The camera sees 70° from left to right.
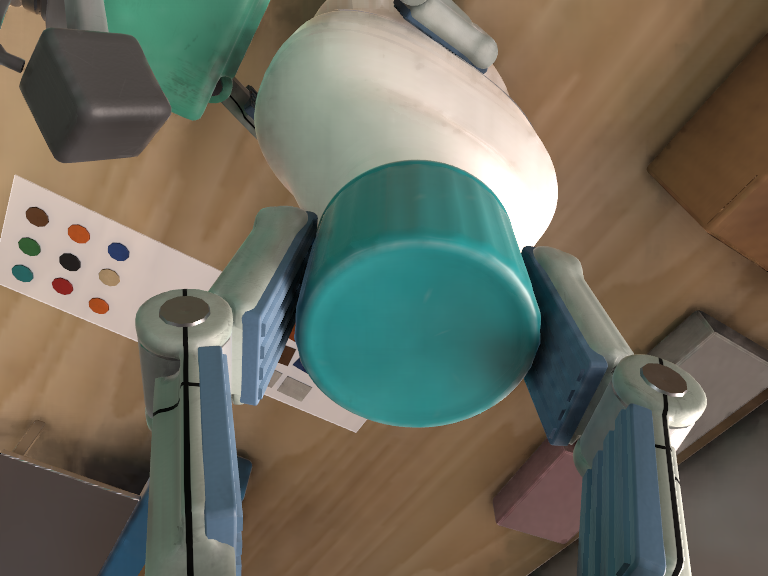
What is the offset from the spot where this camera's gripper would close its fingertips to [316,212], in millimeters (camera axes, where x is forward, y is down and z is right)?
(24, -21, -25)

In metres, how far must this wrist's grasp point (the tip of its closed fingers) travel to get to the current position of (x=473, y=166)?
0.036

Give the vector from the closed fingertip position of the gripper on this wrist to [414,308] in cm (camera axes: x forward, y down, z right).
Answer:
(-2.3, 0.3, -0.1)

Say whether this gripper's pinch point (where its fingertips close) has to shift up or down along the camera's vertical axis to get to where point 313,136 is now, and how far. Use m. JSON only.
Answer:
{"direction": "up", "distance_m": 0.042}

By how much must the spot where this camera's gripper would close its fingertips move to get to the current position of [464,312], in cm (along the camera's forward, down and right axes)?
(-2.3, 0.4, 0.8)

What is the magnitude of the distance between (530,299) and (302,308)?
43 millimetres

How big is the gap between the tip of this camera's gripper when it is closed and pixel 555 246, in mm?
296

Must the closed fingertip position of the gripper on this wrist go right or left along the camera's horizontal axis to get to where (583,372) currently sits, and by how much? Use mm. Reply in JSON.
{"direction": "right", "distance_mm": 29}

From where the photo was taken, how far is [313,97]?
154 mm

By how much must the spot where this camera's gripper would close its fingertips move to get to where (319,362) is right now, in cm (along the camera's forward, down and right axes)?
(-1.5, 1.4, -2.0)

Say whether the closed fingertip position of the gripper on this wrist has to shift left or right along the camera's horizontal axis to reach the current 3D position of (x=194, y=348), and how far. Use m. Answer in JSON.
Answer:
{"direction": "left", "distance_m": 0.036}

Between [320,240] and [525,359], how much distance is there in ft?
0.158

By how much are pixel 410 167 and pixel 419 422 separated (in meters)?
0.056

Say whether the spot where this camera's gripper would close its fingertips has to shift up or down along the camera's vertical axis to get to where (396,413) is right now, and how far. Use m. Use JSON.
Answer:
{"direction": "down", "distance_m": 0.026}

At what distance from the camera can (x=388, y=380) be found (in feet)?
0.374

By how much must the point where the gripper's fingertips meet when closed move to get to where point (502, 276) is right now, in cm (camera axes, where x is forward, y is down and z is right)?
(-2.8, -0.3, 1.4)

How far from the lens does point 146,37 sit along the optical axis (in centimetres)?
17.9

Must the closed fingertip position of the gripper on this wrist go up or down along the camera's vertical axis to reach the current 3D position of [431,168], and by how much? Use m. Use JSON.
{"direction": "up", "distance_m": 0.027}

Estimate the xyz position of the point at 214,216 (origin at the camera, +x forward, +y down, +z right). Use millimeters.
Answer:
(391, -51, -120)

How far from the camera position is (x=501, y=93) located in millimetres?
200
